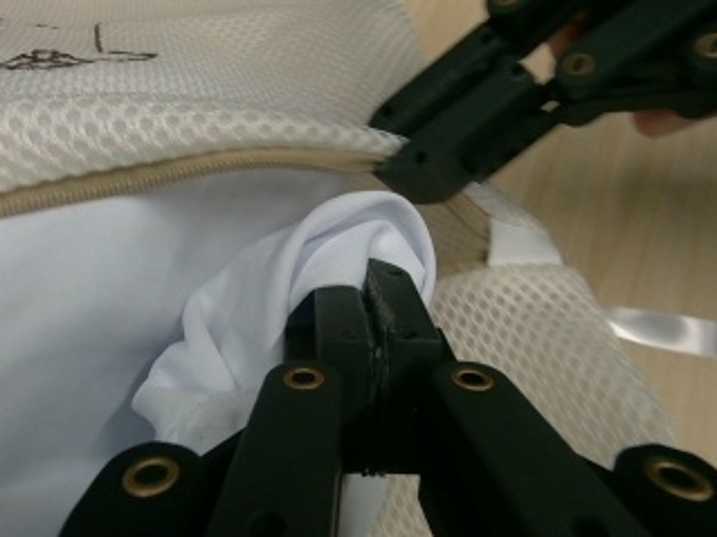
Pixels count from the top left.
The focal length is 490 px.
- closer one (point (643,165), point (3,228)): Point (3,228)
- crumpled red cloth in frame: False
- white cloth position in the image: (210,326)
